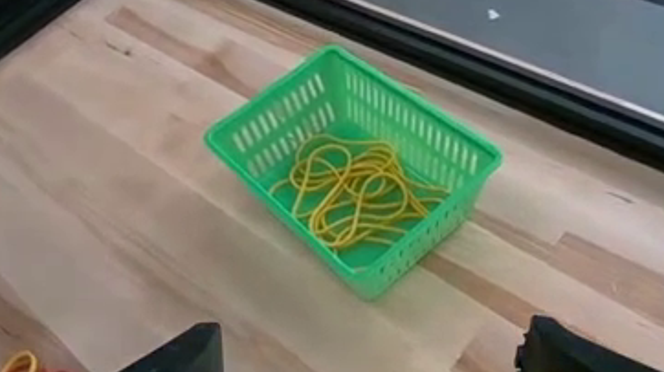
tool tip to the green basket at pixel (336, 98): 0.336 m
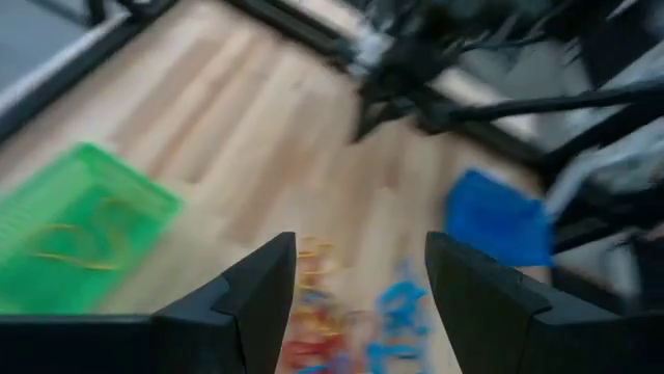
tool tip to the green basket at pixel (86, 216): 0.347 m
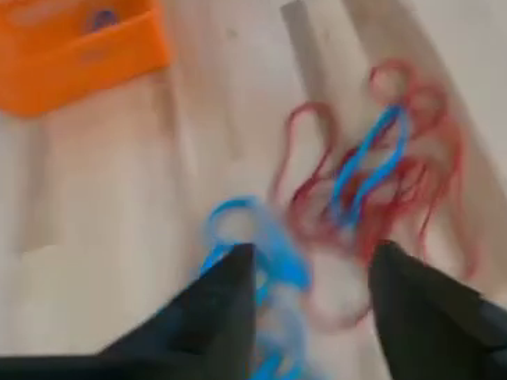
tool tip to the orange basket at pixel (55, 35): 0.349 m
